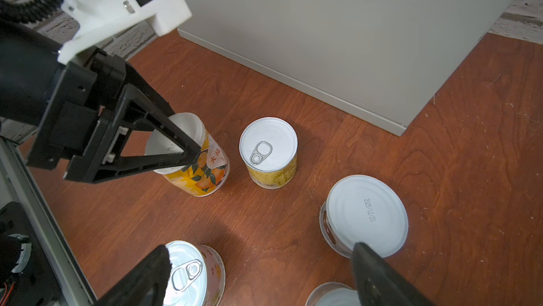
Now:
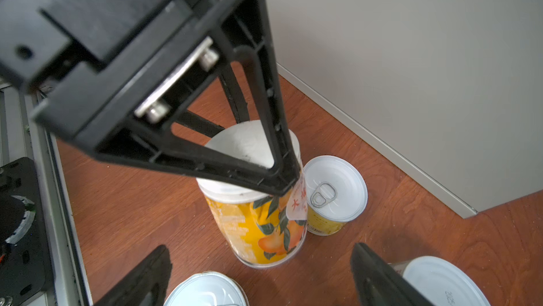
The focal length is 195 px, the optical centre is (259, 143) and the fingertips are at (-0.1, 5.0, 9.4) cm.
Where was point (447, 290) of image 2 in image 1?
[366, 198]
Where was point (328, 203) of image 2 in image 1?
[265, 158]
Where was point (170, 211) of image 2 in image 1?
[145, 207]
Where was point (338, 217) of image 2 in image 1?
[276, 167]
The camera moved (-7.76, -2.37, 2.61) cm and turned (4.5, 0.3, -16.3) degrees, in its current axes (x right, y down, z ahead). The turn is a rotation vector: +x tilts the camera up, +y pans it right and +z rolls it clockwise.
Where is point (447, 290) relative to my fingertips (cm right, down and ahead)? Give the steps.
Match in image 1: (366, 198)
Lens distortion: small
Corrected for the turn = (366, 198) rotated by (-4.5, -0.3, 16.3) degrees = (346, 243)
Shift in x = 346 - 447 = -101 px
Pixels from centre = 346 - 259 = 87 px
Depth = (focal length × move right - pixels from centre × move ahead) / shift = (195 × (-7.76) - 87 × 2.61) / (-101) = (-1513.2 - 227.07) / (-101) = -1740.27 / (-101) = 17.2 cm
Right of the camera ≈ 16.7 cm
Down from the camera ≈ 12.2 cm
Offset = (right, down, depth) - fingertips = (16.7, 12.2, 17.2) - (-0.1, 5.0, 9.4) = (16.8, 7.2, 7.8) cm
Between the fingers? no
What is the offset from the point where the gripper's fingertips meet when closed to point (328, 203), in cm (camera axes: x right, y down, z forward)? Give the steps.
Match in image 1: (265, 158)
Lens distortion: small
Corrected for the turn = (265, 158) rotated by (-4.5, -0.3, 16.3) degrees = (257, 174)
Shift in x = 257 - 328 = -71 px
Pixels from centre = 257 - 259 = -2 px
Depth = (focal length × move right - pixels from centre × move ahead) / shift = (195 × (-7.76) - (-2) × 2.61) / (-71) = (-1513.2 - (-5.22)) / (-71) = -1507.98 / (-71) = 21.2 cm
Right of the camera ≈ 7.4 cm
Down from the camera ≈ 6.1 cm
Offset = (right, down, depth) - fingertips = (7.4, 6.1, 21.2) - (-0.1, 5.0, 9.4) = (7.5, 1.1, 11.8) cm
Between the fingers? no
